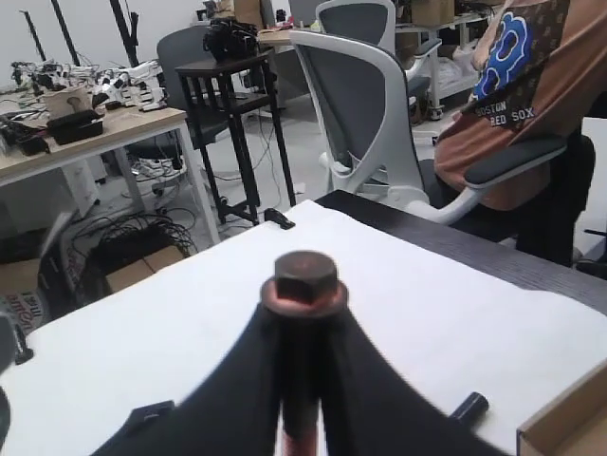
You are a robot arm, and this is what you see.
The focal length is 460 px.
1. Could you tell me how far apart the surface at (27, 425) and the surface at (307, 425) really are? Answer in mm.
491
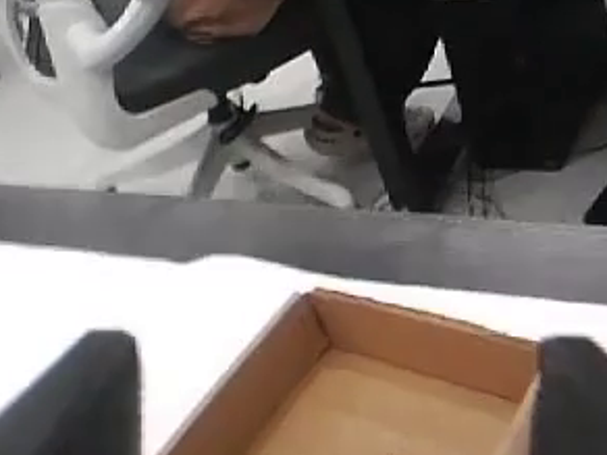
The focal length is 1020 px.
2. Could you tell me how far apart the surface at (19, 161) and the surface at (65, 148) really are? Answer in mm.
113
